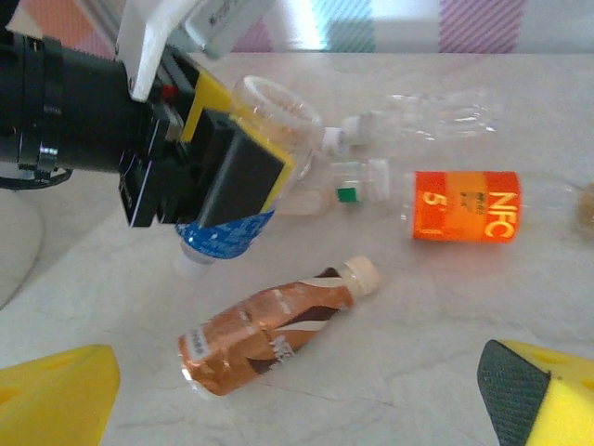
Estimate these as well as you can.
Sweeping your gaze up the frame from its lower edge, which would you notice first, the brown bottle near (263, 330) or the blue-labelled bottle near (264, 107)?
the brown bottle
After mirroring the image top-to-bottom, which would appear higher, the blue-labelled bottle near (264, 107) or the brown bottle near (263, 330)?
the brown bottle
